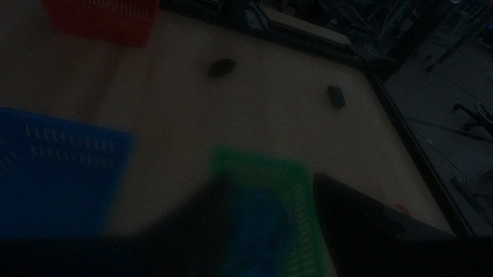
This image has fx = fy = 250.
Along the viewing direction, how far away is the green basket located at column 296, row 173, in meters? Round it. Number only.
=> 0.29
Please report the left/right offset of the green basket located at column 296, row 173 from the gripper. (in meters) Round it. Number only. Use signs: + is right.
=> 0.05
